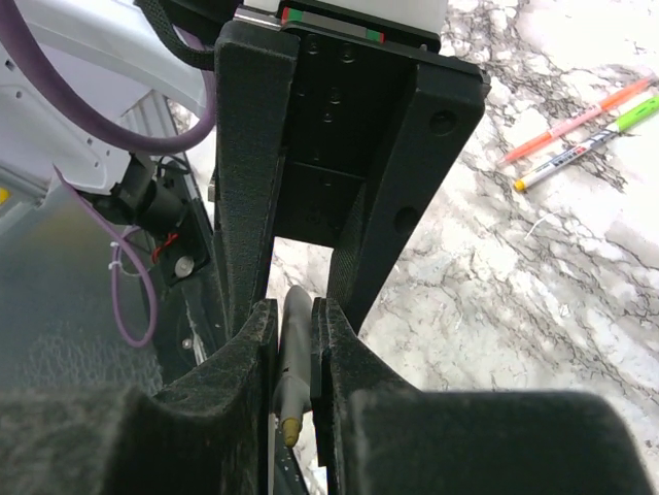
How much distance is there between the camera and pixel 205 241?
22.59 inches

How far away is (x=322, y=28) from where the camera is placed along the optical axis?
120 millimetres

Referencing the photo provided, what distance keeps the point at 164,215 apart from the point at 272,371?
53.1 cm

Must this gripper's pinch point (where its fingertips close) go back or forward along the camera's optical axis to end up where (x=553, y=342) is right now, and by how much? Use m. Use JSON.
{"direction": "forward", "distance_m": 0.216}

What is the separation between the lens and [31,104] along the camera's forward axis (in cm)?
35.8

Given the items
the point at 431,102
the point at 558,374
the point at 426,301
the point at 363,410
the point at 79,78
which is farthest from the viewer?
the point at 79,78

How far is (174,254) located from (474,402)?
0.594m

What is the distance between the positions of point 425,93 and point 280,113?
0.039m

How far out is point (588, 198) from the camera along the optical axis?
39.6cm

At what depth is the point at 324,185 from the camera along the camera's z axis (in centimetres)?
16.6

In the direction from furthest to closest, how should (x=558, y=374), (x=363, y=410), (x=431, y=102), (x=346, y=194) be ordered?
1. (x=558, y=374)
2. (x=346, y=194)
3. (x=431, y=102)
4. (x=363, y=410)

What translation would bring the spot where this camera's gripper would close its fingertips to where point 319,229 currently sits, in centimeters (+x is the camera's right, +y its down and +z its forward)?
(0.5, -2.7, 3.9)

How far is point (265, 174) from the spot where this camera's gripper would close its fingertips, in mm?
45

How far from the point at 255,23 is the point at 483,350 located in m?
0.341

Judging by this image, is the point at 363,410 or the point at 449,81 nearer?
the point at 363,410

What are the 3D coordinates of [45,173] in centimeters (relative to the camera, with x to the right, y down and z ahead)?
(-51.3, -13.3, 79.3)

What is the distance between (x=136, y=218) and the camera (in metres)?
0.543

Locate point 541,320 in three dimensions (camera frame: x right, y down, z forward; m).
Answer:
(0.177, 0.061, 0.376)

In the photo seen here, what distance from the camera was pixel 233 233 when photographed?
0.455ft

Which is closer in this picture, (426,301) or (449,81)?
(449,81)

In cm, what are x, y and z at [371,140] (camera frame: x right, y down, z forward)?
(1.4, -3.5, 14.7)

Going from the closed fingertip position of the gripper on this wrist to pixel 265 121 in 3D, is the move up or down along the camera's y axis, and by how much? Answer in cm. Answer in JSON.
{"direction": "up", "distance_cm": 5.4}

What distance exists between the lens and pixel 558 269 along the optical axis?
38.4cm

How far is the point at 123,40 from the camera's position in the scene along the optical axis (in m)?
0.245

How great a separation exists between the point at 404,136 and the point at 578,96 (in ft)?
1.299

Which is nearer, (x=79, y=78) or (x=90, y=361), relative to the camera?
(x=90, y=361)

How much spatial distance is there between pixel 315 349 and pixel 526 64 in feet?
1.585
